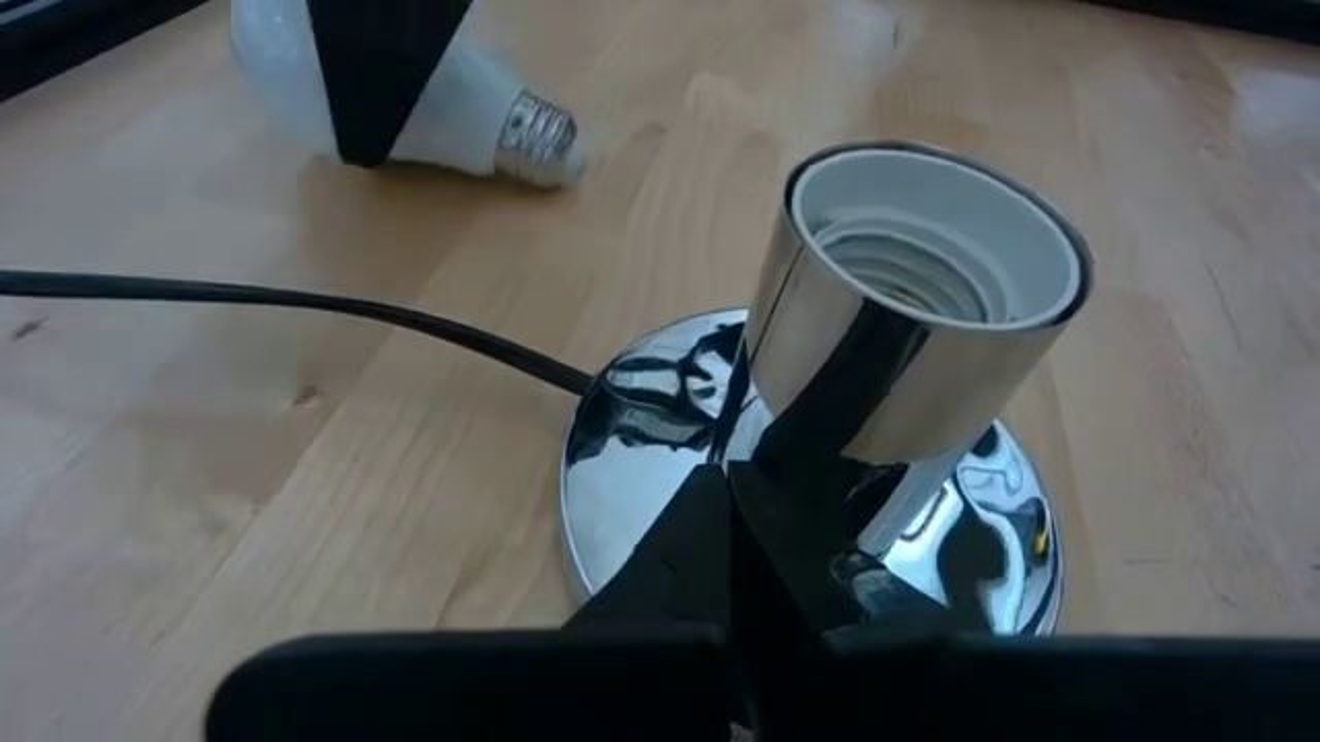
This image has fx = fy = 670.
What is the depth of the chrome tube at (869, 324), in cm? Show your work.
Physical size ≈ 3.9 cm
Edges: (765, 260), (1002, 406)
Apparent size = √((1002 − 765)² + (406 − 260)²) = 278 px
Depth = focal length × physical size ÷ apparent size = 670 × 3.9 ÷ 278 = 9.4 cm
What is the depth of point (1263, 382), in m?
0.19
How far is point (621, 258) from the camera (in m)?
0.20
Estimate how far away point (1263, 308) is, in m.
0.21
